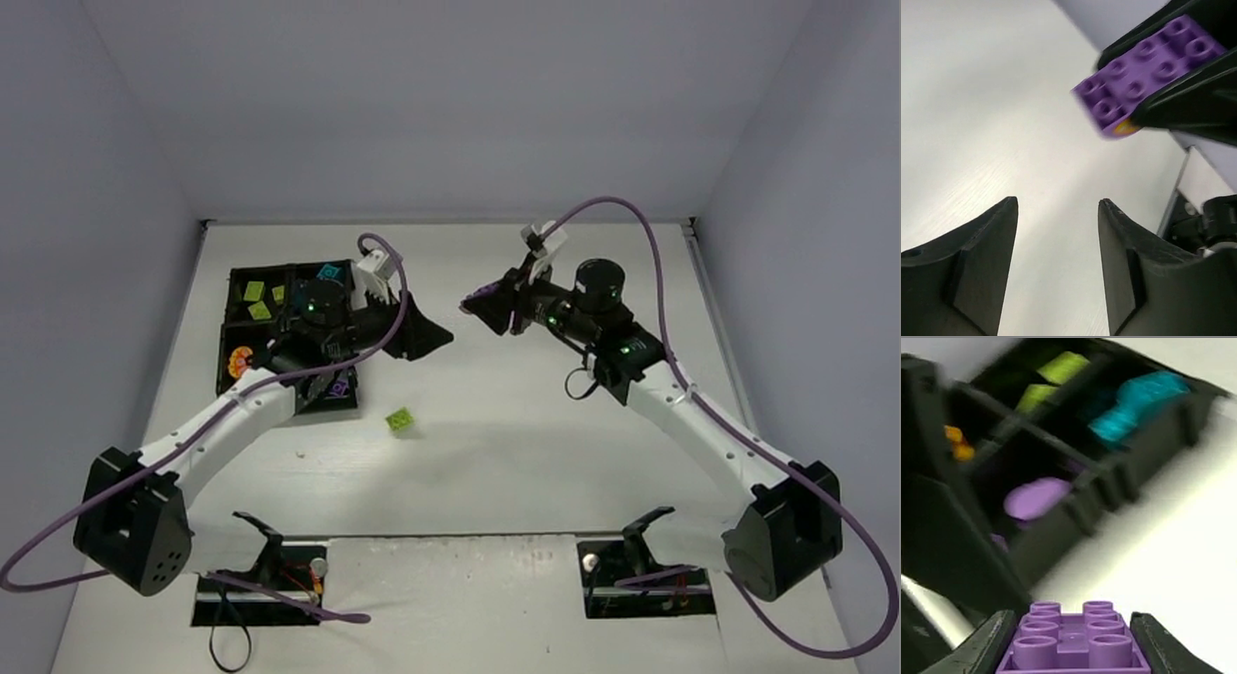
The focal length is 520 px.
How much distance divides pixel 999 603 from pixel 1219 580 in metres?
0.28

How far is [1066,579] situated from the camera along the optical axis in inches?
19.54

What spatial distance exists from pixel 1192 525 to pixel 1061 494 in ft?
0.44

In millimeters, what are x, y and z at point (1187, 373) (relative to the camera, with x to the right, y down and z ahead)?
(140, -156, 627)

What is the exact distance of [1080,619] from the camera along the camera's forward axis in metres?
0.15

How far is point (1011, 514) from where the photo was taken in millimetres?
513

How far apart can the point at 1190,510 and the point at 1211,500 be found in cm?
2.3

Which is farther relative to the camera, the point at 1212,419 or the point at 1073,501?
the point at 1212,419

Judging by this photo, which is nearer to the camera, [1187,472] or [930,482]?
[930,482]

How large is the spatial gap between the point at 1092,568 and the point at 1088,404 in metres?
0.19

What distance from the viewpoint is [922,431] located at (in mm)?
215

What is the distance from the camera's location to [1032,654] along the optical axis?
0.11 metres

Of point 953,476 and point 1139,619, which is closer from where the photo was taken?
point 1139,619

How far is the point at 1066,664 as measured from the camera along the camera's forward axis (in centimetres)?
11.0

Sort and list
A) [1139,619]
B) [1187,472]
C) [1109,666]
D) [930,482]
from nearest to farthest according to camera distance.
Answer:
[1109,666] < [1139,619] < [930,482] < [1187,472]

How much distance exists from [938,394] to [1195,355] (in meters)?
0.48

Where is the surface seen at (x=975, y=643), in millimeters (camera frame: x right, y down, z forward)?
(-21, 31, 114)

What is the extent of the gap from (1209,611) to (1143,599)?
5.9 cm

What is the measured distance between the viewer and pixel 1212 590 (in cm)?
44.7

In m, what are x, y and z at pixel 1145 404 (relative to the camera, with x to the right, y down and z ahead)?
(0.075, -0.099, 0.523)

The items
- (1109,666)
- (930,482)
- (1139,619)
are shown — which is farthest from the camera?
(930,482)

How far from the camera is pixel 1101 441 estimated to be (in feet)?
1.89

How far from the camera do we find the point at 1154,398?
0.52 metres
